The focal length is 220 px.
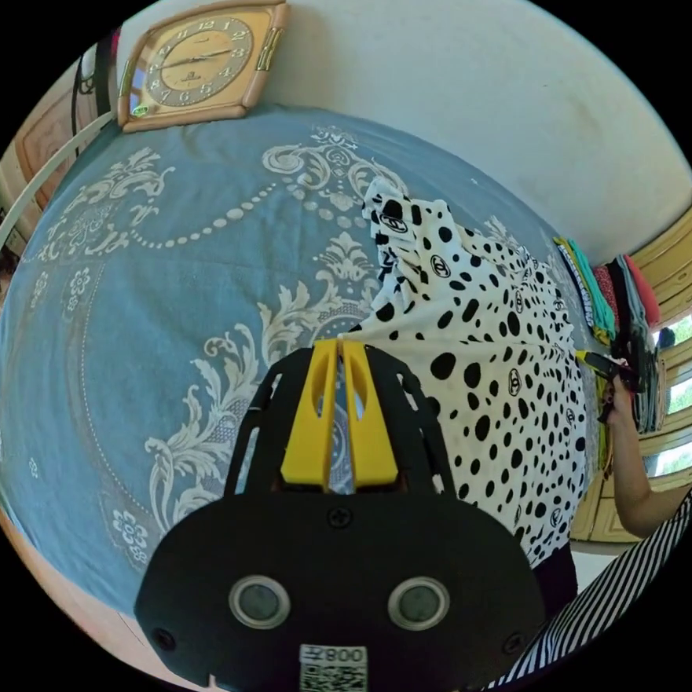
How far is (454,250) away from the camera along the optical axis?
13.53 inches

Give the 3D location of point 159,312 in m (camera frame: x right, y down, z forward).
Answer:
(-0.210, -0.039, 0.191)

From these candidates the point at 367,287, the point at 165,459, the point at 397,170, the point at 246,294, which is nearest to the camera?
the point at 165,459

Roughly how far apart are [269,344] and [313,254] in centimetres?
13.4

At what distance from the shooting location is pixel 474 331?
30.3cm

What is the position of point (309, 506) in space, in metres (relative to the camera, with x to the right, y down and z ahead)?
(-0.009, 0.042, 0.048)

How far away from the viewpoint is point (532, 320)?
0.389 metres

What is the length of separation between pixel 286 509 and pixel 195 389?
0.193 meters

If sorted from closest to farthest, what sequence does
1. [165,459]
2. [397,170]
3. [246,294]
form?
1. [165,459]
2. [246,294]
3. [397,170]

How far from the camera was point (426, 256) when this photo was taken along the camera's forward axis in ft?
1.067

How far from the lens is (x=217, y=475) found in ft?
0.545

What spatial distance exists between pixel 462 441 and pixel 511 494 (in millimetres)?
167

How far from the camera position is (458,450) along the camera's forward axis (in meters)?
0.245

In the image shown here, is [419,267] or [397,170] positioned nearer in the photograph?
[419,267]

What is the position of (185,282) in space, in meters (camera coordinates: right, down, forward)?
(-0.187, -0.076, 0.210)

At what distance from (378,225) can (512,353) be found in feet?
1.024

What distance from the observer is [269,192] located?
11.16 inches

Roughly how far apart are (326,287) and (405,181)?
360 millimetres

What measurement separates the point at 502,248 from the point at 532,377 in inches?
11.98

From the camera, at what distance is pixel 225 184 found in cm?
26.7

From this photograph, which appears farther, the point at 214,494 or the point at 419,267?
the point at 419,267

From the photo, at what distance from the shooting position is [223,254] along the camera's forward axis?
9.21 inches
